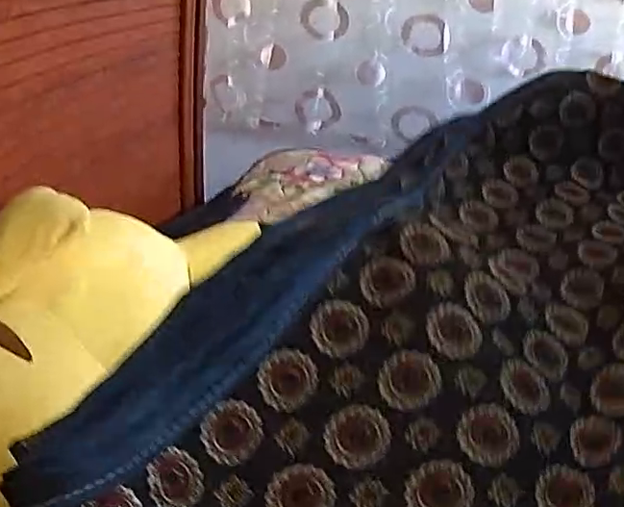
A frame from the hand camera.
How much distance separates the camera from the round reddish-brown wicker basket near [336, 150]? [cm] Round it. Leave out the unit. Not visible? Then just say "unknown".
unknown
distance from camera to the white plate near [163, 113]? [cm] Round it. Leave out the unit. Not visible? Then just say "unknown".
unknown
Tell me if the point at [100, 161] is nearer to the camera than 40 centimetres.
No.
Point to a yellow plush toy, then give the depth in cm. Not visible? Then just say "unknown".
[18, 365], 39 centimetres
